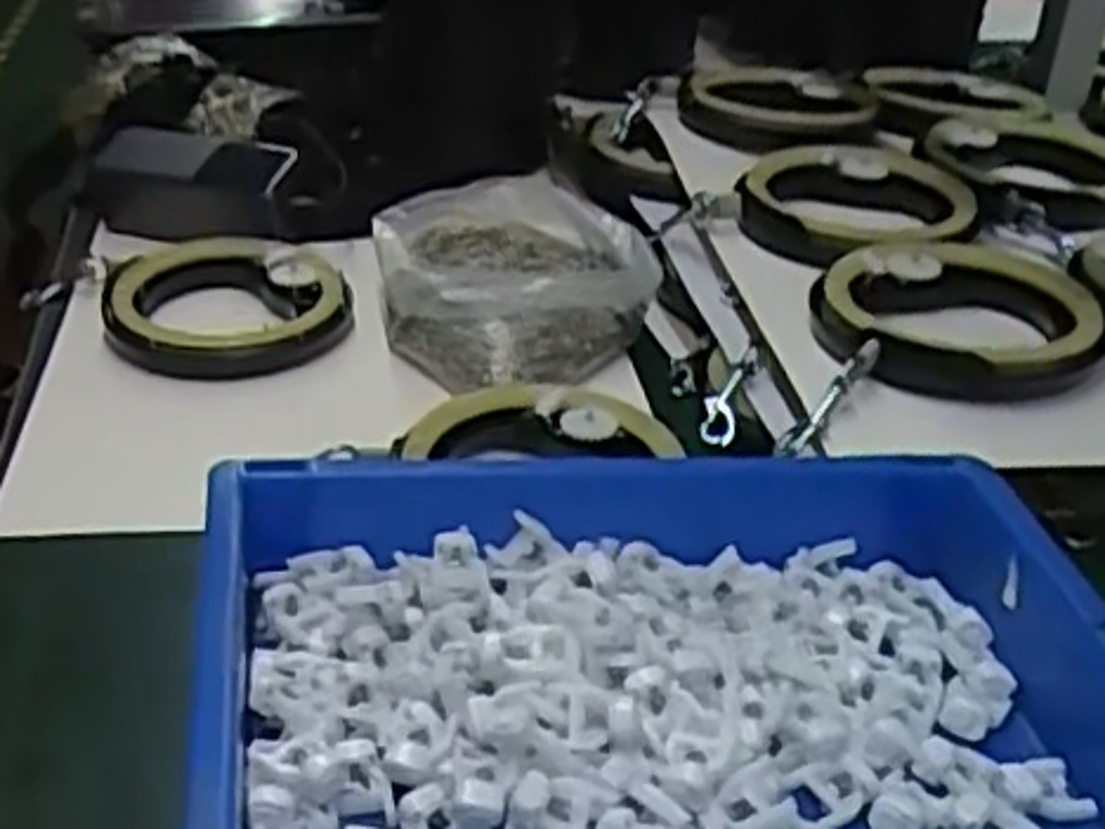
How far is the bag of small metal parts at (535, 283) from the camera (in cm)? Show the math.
Opposite edges: (379, 279), (662, 279)
Real size ≈ 15.3 cm
Size in the image = 662 − 379 = 283 px
Focal length ≈ 1330 px
Distance from the camera = focal length × real size / size in the image = 1330 × 15.3 / 283 = 71.9 cm
